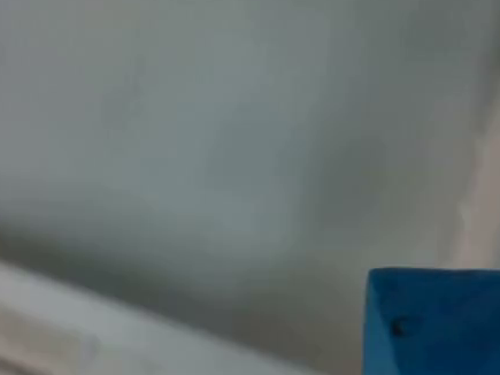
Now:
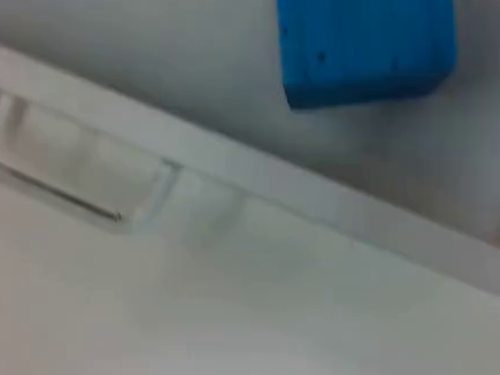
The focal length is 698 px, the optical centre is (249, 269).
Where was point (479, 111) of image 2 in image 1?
[368, 226]
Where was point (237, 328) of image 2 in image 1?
out of view
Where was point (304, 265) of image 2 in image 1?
out of view
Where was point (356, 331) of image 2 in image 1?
out of view
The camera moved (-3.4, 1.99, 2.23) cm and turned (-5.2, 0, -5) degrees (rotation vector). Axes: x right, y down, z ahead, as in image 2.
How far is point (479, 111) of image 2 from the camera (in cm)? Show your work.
Same point in image 1: (368, 226)
Lens distortion: small
With the camera's turn undone = (368, 226) rotated by (5.2, 0, 5) degrees = (375, 173)
Parallax in x = 375 − 479 = -104 px
Pixels from centre = 375 − 249 = 126 px
Depth = (focal length × move right − pixels from centre × move ahead) ÷ parallax = (698 × (-3.4) − 126 × 2.23) ÷ (-104) = (-2373.2 − 280.98) ÷ (-104) = -2654.18 ÷ (-104) = 25.5 cm
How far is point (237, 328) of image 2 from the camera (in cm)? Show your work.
Same point in image 1: out of view, so can't triangulate
Depth ≈ 26.2 cm
